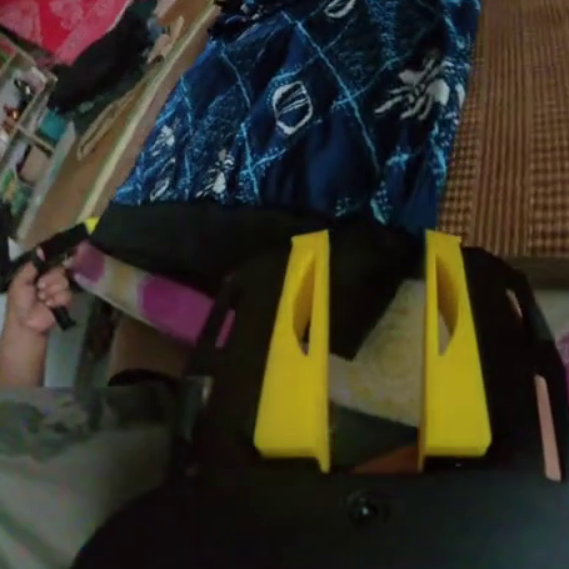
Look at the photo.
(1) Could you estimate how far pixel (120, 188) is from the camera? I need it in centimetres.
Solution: about 58.3 centimetres
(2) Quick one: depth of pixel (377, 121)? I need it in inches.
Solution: about 10.0 inches
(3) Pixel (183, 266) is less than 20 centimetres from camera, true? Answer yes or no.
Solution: no
